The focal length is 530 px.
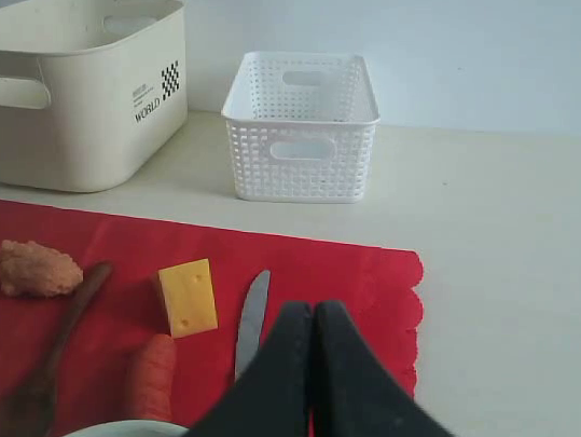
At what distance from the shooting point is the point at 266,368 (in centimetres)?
8.8

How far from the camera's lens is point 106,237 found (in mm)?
453

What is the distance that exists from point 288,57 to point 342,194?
0.724ft

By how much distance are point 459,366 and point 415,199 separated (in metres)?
0.209

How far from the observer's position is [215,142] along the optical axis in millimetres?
627

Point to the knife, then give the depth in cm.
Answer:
(251, 321), 37.8 cm

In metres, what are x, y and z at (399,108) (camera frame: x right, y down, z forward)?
(0.138, -0.139, 0.664)

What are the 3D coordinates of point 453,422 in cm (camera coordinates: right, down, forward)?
(9.6, 12.0, 32.0)

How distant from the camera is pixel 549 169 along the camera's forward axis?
57.9cm

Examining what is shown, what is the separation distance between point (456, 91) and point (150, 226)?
402 millimetres

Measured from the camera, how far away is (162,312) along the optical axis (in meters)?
0.387

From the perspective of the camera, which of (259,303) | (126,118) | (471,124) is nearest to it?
(259,303)

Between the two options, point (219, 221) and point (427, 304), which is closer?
point (427, 304)

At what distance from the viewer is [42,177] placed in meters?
0.521

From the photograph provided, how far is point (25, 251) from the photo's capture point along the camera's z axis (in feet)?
1.319

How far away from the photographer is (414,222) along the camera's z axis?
491 millimetres

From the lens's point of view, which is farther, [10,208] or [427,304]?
[10,208]

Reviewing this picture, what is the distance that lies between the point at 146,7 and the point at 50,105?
241mm
